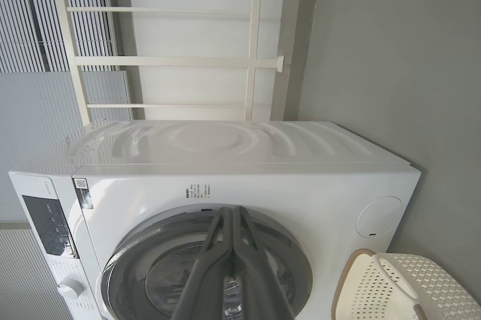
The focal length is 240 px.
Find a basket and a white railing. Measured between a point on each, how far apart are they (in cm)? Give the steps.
Basket: at (428, 303), depth ≈ 32.6 cm
White railing: at (252, 63), depth ≈ 103.1 cm
Difference across the image ≈ 68.1 cm
Depth difference = 103.1 − 32.6 = 70.5 cm
Straight-line distance = √(difference across the image² + depth difference²) = √(68.1² + 70.5²) = 98.0 cm
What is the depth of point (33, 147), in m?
1.17
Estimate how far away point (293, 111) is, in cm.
107.3
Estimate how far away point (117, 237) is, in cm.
47.1
